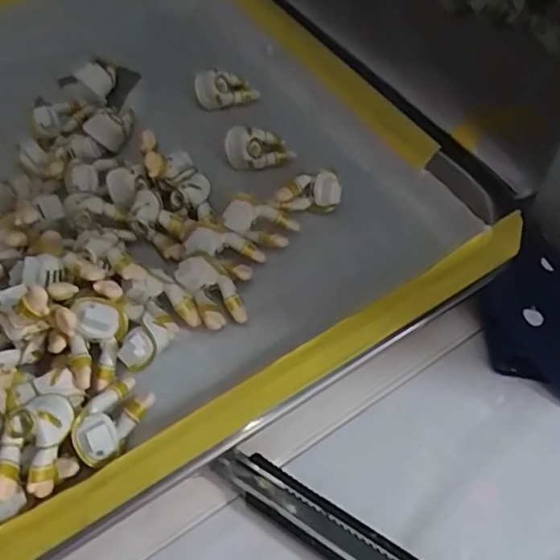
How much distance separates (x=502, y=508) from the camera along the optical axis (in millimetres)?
183

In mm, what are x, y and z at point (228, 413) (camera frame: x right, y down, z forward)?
(-17, 44, 184)

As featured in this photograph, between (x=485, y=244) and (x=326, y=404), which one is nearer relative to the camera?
(x=326, y=404)

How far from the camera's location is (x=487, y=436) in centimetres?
19.6

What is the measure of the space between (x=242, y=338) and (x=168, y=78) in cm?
30.2

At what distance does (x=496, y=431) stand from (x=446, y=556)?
0.04m

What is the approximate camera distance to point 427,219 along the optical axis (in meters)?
0.25

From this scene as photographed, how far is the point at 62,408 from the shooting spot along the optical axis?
183 mm

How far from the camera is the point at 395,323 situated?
20.0cm

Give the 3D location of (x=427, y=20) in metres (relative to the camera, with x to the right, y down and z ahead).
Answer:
(0.081, -0.143, 0.311)

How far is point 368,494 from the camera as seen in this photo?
7.37 inches

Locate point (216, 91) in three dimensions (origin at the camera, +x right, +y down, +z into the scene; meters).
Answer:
(-0.033, -0.096, 0.289)

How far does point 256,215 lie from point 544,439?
13.8 centimetres

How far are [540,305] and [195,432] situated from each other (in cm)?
13.6

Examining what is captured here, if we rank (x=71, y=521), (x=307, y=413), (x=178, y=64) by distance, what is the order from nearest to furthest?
(x=71, y=521)
(x=307, y=413)
(x=178, y=64)

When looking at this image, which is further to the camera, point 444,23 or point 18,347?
point 444,23

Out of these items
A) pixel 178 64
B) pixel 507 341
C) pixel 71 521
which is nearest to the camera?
pixel 71 521

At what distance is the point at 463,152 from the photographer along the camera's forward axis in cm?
25.6

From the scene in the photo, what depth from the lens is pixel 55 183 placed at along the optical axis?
25.9 centimetres

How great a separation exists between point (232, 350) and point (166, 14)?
0.26 metres

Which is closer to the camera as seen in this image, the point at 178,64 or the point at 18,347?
the point at 18,347

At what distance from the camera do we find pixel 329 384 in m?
0.19

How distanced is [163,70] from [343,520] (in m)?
0.36
